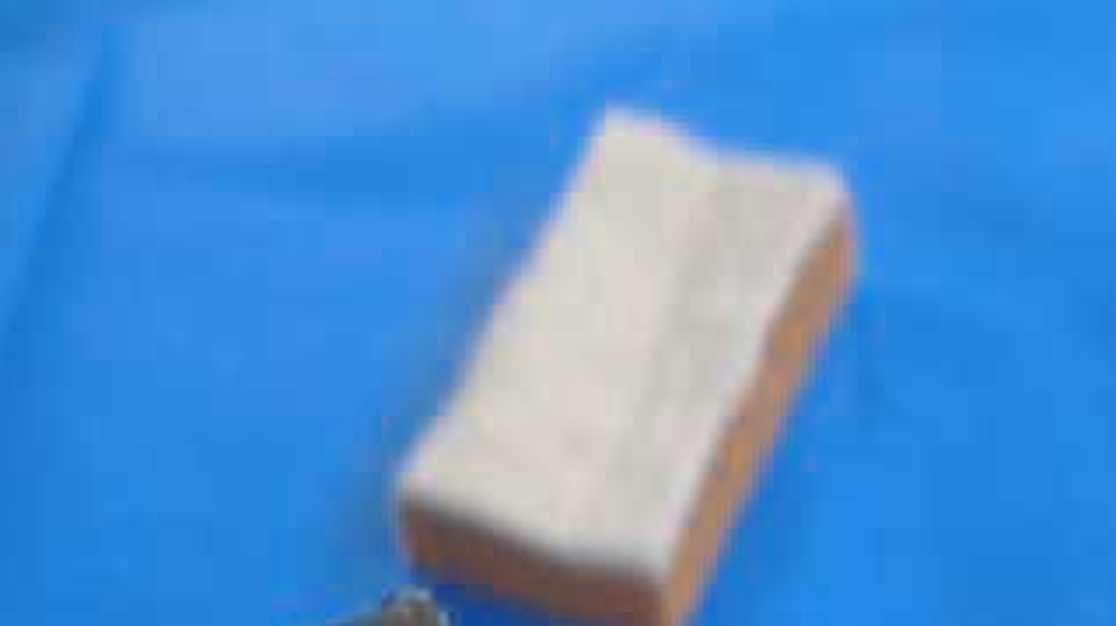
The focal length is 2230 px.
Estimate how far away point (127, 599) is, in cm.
43.7
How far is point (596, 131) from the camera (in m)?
0.475
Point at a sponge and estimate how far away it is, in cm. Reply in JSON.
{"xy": [638, 375], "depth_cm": 44.0}
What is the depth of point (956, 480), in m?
0.461
